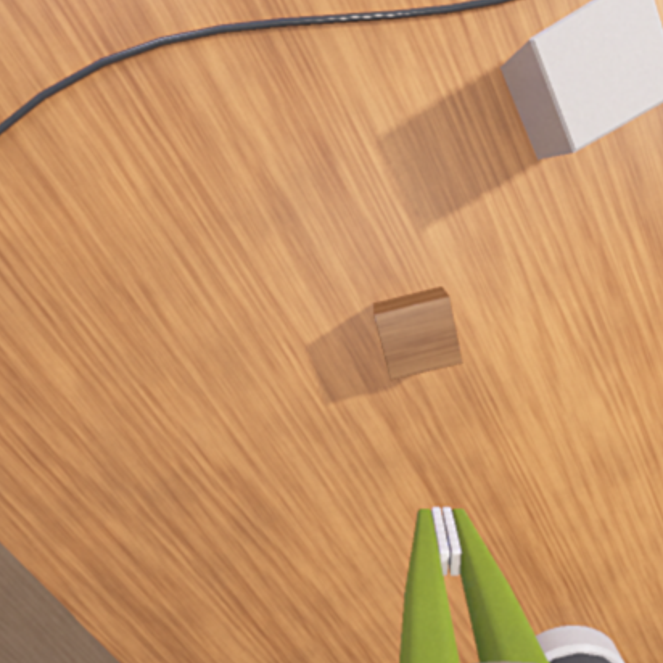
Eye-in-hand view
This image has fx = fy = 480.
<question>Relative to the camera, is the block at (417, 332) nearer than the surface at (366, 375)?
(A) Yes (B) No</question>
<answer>(A) Yes</answer>
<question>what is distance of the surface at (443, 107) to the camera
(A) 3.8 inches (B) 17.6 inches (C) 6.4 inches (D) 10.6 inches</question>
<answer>(D) 10.6 inches</answer>
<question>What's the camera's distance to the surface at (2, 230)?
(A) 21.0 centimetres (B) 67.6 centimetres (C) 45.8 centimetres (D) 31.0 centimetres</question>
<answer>(D) 31.0 centimetres</answer>
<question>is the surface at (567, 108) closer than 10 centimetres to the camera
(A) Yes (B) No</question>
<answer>(B) No</answer>
